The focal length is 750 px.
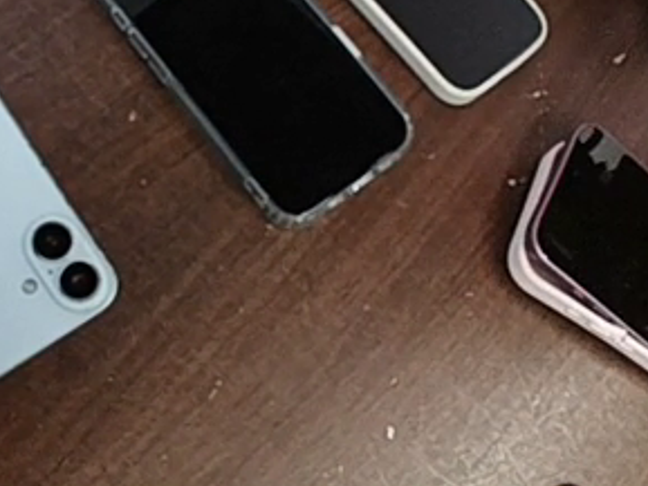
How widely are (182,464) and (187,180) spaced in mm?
110

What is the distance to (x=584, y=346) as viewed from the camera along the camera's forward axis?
1.044 feet

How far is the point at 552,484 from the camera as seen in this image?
299 mm

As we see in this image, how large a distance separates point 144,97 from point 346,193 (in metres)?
0.091

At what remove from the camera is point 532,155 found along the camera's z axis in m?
0.337

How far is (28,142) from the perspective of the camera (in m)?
0.281

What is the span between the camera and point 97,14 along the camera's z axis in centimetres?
30.2

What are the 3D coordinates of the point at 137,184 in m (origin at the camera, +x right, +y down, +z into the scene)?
(-0.072, -0.022, 0.288)

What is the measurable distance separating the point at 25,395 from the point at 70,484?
3.7cm

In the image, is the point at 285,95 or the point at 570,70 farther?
the point at 570,70

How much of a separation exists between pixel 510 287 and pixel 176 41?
174 mm

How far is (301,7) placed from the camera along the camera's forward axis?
31.6 cm

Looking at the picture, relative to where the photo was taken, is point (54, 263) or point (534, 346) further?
point (534, 346)

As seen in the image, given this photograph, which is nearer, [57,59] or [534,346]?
[57,59]

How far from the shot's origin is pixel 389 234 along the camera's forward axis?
1.012 feet

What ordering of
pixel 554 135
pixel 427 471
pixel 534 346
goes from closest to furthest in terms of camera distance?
pixel 427 471
pixel 534 346
pixel 554 135

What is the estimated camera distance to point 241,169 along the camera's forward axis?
0.292m

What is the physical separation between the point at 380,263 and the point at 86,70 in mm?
144

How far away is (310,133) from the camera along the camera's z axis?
0.302 metres

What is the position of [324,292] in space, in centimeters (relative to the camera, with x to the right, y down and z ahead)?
(0.0, 1.9, 29.6)

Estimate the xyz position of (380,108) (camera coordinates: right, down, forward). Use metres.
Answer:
(0.024, -0.056, 0.313)

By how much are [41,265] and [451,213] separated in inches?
6.60

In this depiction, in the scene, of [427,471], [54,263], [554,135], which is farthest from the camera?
[554,135]
